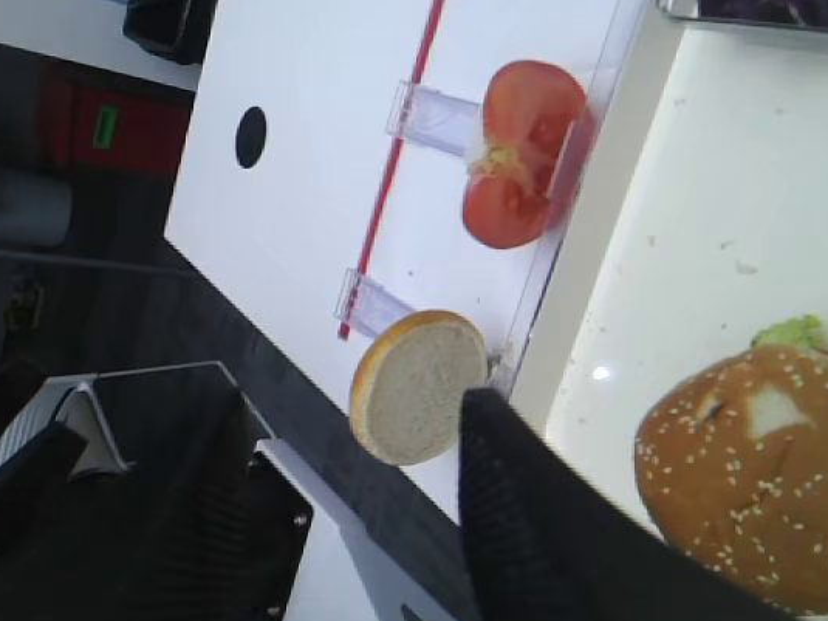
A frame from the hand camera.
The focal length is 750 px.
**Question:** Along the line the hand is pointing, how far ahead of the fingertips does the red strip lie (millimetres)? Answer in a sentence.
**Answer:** Measured along the approach axis, the fingertips are short of the red strip by 429 mm.

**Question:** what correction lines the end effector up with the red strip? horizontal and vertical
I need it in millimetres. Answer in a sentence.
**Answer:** Centering the claw on the red strip means moving it 57 mm to the right and 23 mm up.

